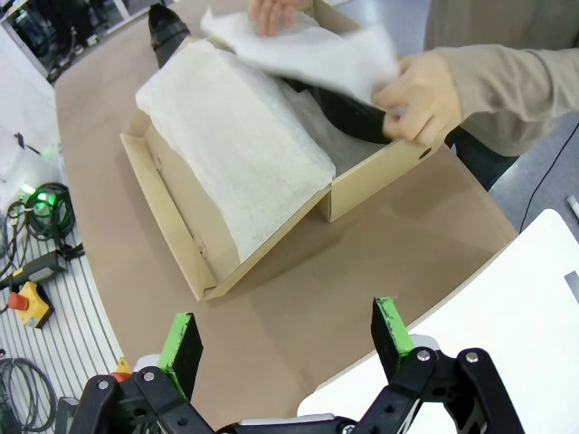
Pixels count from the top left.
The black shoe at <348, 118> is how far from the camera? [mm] Somewhere near 457 millimeters.
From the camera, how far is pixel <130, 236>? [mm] I'd say 480 millimeters.
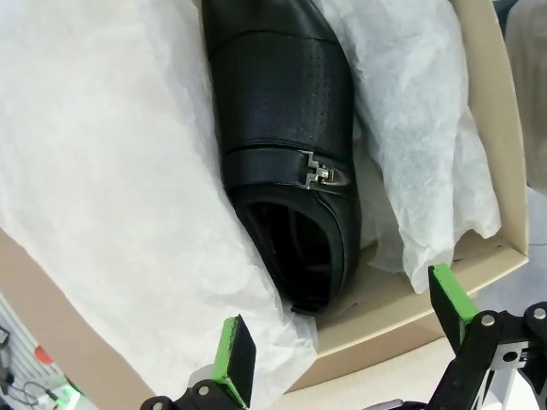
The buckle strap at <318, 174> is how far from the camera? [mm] Somewhere near 210 millimeters.
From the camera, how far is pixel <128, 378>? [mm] I'd say 429 millimeters.
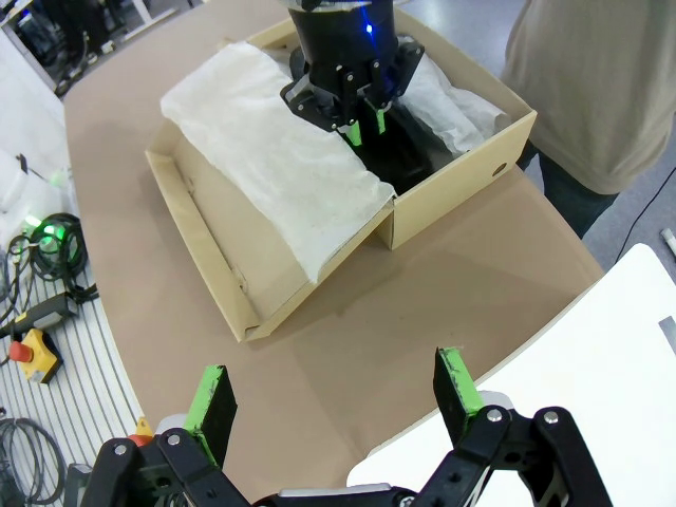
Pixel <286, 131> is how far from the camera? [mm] Somewhere near 402 millimeters.
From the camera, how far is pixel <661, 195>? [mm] I'd say 1285 millimeters.
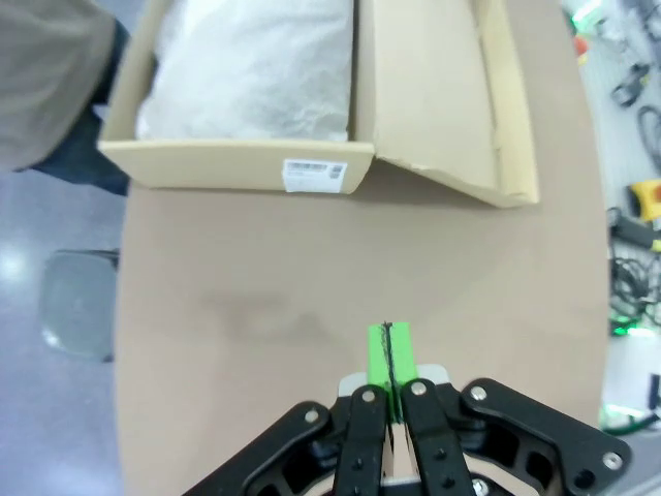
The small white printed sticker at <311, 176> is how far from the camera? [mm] Somewhere near 308 millimeters.
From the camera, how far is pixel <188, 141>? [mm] I'd say 245 millimeters.
